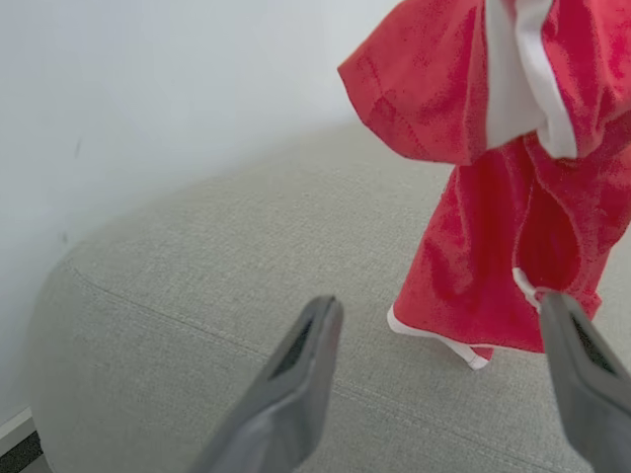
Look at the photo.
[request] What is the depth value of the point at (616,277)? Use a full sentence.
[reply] In camera coordinates, the point at (616,277) has a depth of 45.4 centimeters.
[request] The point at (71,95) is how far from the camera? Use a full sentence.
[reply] The camera is separated from the point at (71,95) by 55.9 centimeters.
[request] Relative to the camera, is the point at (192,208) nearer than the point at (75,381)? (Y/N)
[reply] N.
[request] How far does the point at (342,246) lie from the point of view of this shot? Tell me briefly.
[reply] The point at (342,246) sits 44.3 centimeters from the camera.
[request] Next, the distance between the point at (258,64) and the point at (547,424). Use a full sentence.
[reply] Taking depth into account, the point at (258,64) and the point at (547,424) are 67.0 centimeters apart.
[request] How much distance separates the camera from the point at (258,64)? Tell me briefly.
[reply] The depth at the point at (258,64) is 79.7 centimeters.
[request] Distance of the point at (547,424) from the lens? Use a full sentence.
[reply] Seen from the camera, the point at (547,424) lies at a depth of 30.3 centimeters.
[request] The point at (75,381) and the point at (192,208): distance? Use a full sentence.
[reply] The 3D distance between the point at (75,381) and the point at (192,208) comes to 17.3 centimeters.
